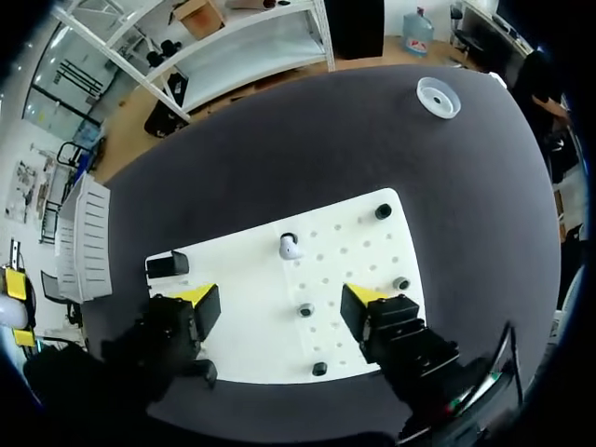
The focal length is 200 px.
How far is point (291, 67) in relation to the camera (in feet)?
3.311

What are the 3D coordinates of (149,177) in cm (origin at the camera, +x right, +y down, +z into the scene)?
(-21.3, -6.2, 24.8)

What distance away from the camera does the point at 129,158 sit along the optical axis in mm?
1526

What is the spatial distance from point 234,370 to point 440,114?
1.212 feet

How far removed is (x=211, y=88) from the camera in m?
1.115

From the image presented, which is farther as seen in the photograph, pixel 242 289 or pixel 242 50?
pixel 242 50

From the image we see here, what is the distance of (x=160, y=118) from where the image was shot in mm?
1198

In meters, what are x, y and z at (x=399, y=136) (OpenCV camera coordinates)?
(0.117, -0.083, 0.166)

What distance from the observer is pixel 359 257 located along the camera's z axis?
5.97 inches

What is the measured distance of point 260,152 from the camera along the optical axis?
0.201 metres

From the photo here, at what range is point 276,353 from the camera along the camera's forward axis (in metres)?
0.151

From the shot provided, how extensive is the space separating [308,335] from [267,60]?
149.4 cm

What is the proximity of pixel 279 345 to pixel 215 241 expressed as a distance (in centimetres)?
11.8

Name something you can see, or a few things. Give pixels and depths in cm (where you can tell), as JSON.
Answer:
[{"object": "small white disc", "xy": [438, 96]}, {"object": "white earbud", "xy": [290, 246], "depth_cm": 14.7}, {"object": "board", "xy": [243, 280], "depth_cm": 17.2}]

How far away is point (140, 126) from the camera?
1612 millimetres

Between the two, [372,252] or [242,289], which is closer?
[372,252]

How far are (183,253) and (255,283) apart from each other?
92 mm

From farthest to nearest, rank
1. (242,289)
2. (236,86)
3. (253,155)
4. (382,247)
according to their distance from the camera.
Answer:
(236,86) > (253,155) > (242,289) > (382,247)
